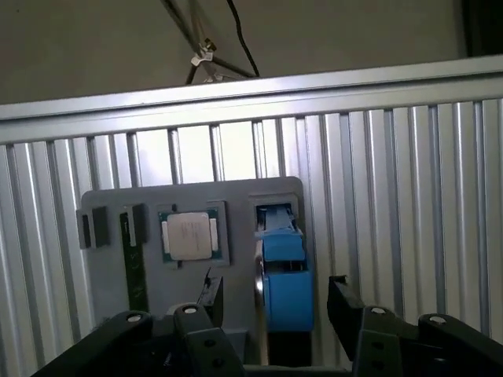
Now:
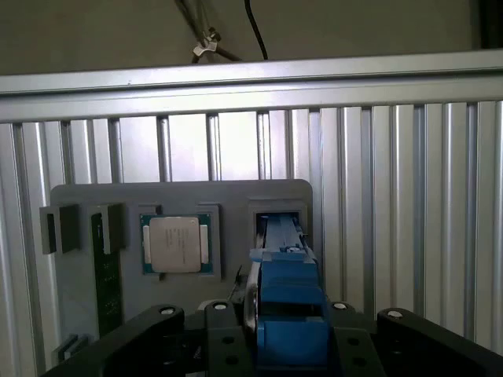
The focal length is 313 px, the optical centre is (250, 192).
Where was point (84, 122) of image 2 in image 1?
[106, 136]
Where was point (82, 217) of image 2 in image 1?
[110, 217]
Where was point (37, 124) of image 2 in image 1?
[66, 140]
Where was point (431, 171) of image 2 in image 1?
[401, 164]
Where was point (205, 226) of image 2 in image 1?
[214, 219]
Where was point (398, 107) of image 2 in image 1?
[370, 111]
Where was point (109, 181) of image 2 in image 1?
[129, 186]
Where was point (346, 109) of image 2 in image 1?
[327, 116]
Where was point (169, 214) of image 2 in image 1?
[183, 211]
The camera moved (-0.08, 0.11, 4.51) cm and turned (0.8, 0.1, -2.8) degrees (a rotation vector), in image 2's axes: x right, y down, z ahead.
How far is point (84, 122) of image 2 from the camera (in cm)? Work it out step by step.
Match in image 1: (106, 136)
Lens distortion: small
Without the rotation = (106, 136) rotated by (-0.8, -0.1, 2.8) degrees = (109, 133)
Parallax in x = 109 − 84 = 25 px
Pixels from centre = 109 − 250 = -141 px
Depth = (focal length × move right − pixels from centre × move ahead) ÷ parallax = (313 × (-0.08) − (-141) × 4.51) ÷ 25 = (-25.04 − (-635.91)) ÷ 25 = 610.87 ÷ 25 = 24.4 cm
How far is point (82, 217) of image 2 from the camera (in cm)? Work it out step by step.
Match in image 1: (110, 217)
Lens distortion: small
Without the rotation = (110, 217) rotated by (-0.8, -0.1, 2.8) degrees = (108, 215)
Parallax in x = 108 − 82 = 26 px
Pixels from centre = 108 − 250 = -142 px
Depth = (focal length × move right − pixels from centre × move ahead) ÷ parallax = (313 × (-0.08) − (-142) × 4.51) ÷ 26 = (-25.04 − (-640.42)) ÷ 26 = 615.38 ÷ 26 = 23.7 cm
